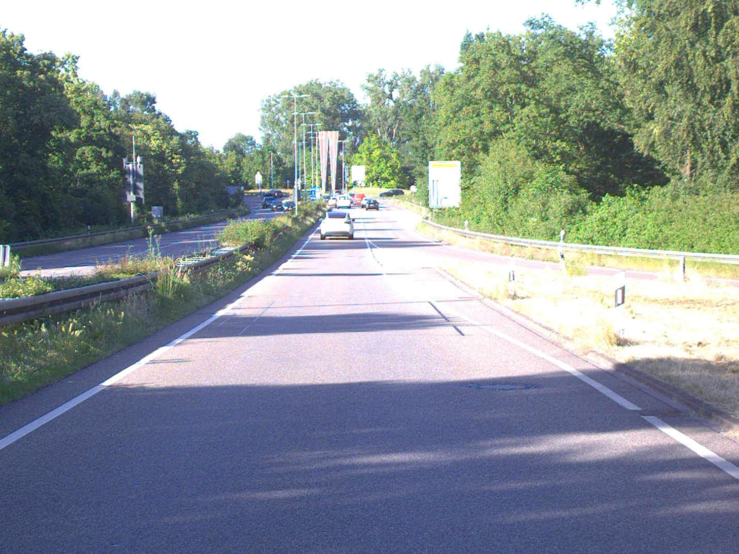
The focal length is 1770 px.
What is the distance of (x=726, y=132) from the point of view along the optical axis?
74.2 meters

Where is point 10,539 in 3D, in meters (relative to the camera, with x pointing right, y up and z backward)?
(-1.82, -1.32, -8.98)

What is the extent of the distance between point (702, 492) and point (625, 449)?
2.16m

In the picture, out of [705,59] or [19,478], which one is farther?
[705,59]

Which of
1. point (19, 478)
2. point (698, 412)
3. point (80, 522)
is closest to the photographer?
point (80, 522)

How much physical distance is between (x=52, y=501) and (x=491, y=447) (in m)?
3.83

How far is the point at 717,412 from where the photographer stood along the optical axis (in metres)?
14.9

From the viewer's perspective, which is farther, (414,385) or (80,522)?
(414,385)

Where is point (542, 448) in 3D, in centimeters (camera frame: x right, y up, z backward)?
(127, -125, -1298)

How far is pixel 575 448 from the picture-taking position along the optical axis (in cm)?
1291

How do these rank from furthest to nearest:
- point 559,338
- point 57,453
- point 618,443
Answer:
point 559,338
point 618,443
point 57,453

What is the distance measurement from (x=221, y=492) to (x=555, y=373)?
9.50 m

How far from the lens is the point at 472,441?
13.3 m

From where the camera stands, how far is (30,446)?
41.9ft

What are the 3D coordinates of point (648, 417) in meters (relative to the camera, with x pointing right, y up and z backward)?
(2.38, -1.20, -15.13)

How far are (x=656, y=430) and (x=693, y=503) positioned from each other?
152 inches

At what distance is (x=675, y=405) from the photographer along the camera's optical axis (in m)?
16.1

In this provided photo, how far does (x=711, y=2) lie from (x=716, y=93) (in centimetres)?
430

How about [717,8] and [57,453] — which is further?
[717,8]

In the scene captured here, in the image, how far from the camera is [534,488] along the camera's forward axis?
35.7 feet

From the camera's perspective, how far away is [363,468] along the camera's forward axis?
38.5ft

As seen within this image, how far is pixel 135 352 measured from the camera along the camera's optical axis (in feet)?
75.4

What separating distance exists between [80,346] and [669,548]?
41.9 ft
